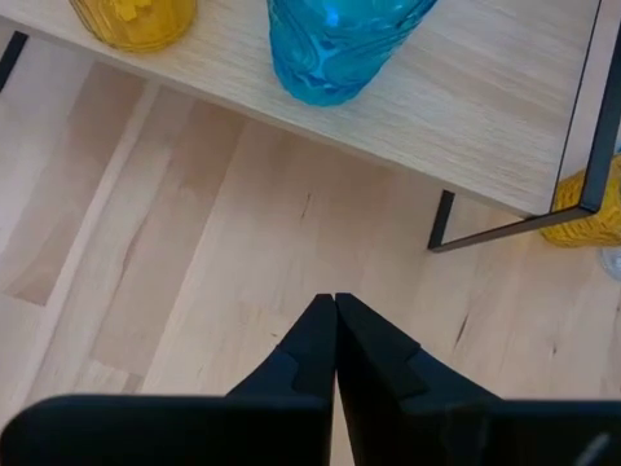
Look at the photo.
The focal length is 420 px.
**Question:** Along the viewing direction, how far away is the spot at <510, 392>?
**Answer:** 36.7 cm.

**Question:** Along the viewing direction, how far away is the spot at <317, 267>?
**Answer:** 35.8 cm.

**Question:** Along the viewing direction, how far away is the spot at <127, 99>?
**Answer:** 35.5 cm.

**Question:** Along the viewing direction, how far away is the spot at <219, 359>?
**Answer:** 33.4 cm.

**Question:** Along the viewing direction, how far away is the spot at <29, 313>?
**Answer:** 31.8 cm.

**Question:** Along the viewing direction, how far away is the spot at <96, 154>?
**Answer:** 34.5 cm.

